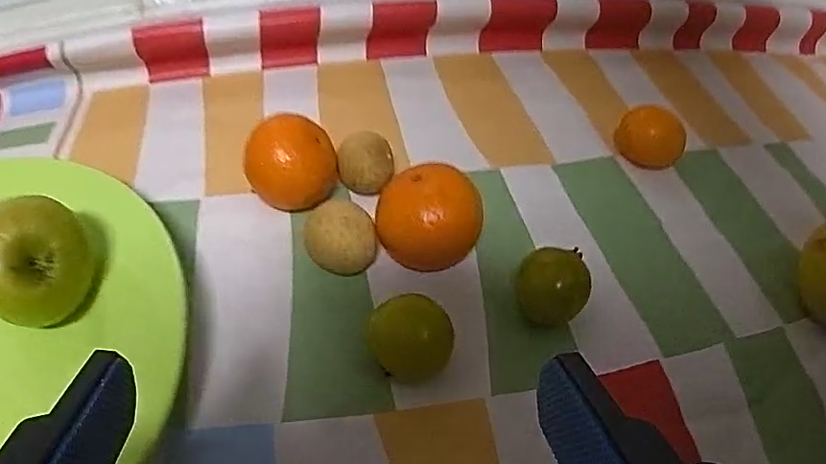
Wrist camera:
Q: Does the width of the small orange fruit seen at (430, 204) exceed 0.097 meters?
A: No
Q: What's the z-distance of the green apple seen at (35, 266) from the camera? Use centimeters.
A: Somewhere near 18.8 centimeters.
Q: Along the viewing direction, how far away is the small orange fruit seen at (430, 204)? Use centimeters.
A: 21.4 centimeters or so.
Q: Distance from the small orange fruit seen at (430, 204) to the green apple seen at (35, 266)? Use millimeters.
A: I get 144 millimeters.
